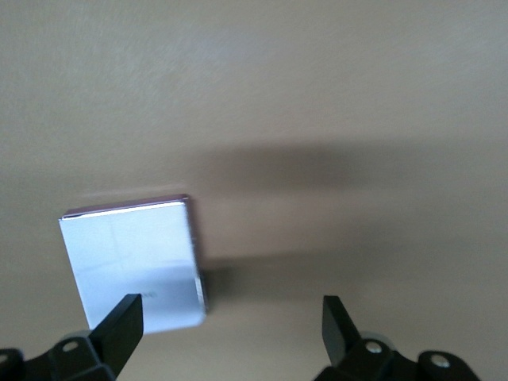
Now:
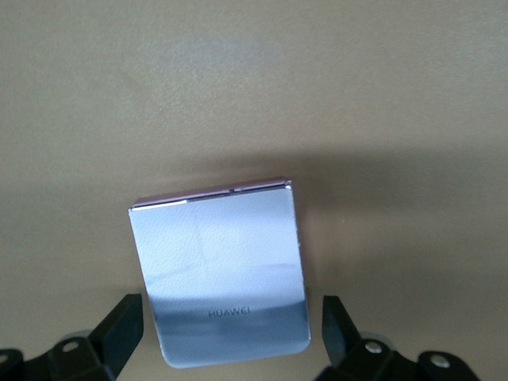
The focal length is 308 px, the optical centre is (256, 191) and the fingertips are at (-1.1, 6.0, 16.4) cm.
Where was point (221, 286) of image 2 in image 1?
[134, 276]
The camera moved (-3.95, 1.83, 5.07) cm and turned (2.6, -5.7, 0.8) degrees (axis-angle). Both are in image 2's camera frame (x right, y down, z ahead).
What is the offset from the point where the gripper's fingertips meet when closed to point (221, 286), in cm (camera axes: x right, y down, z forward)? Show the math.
Same point in image 1: (134, 276)
Lens distortion: small
Without the rotation = (134, 276) rotated by (-2.6, 5.7, -0.8) degrees = (168, 290)
Parallax in x = 168 − 221 = -53 px
Pixels from centre = 168 − 256 = -88 px
Depth = (focal length × move right − pixels from centre × move ahead) / parallax = (308 × (-3.95) − (-88) × 5.07) / (-53) = (-1216.6 − (-446.16)) / (-53) = -770.44 / (-53) = 14.5 cm
Right of the camera = (x − centre x) × depth / focal length = (221 − 256) × 14.5 / 308 = -1.6 cm
Down from the camera = (y − centre y) × depth / focal length = (286 − 191) × 14.5 / 308 = 4.5 cm
From the fingertips = (right, down, depth) − fingertips = (-1.6, 4.5, 14.5) − (-1.1, 6.0, 16.4) = (-0.5, -1.5, -1.9) cm
Would the fingertips close on that exact spot? maybe
